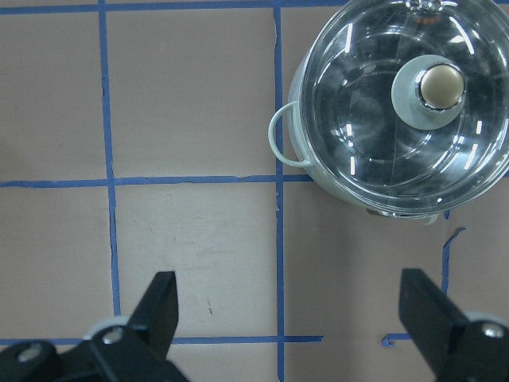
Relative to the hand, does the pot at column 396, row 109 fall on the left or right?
Right.

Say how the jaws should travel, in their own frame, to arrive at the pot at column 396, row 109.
11.2 cm right / 7.3 cm up / 21.5 cm forward.

